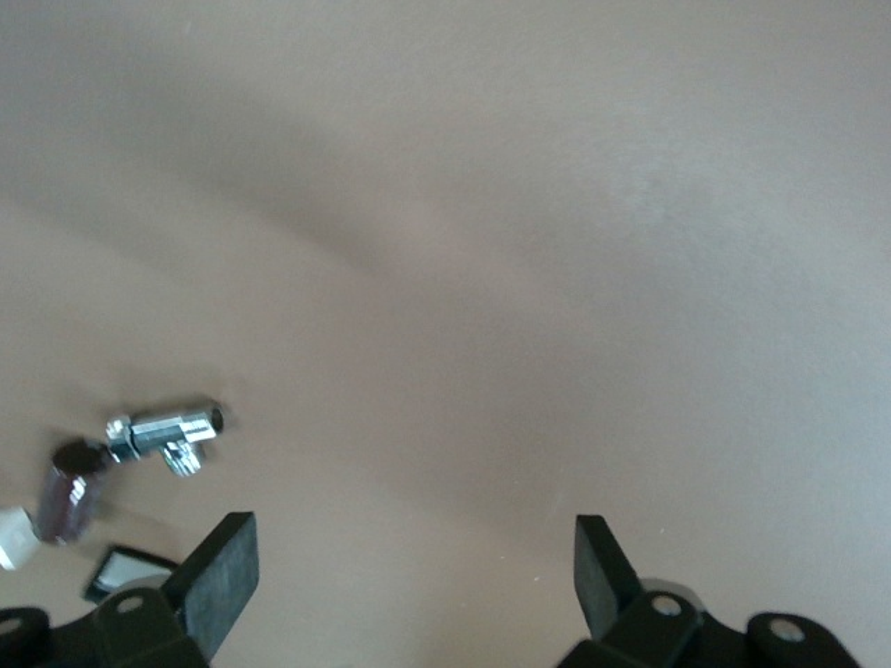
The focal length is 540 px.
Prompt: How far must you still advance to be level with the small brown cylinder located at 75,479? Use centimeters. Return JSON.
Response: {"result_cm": 12.9}

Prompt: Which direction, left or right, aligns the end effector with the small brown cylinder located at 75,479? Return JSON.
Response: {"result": "left"}

